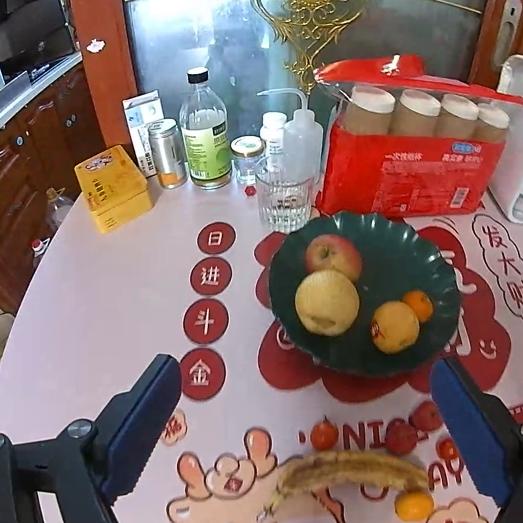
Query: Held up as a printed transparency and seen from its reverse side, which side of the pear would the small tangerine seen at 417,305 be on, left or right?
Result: left
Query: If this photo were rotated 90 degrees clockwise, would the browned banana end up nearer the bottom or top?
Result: bottom
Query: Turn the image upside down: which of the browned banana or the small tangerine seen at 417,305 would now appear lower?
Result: the small tangerine
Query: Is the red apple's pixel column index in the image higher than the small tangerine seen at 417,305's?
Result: no
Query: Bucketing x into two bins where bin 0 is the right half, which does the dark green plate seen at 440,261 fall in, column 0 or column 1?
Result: column 0
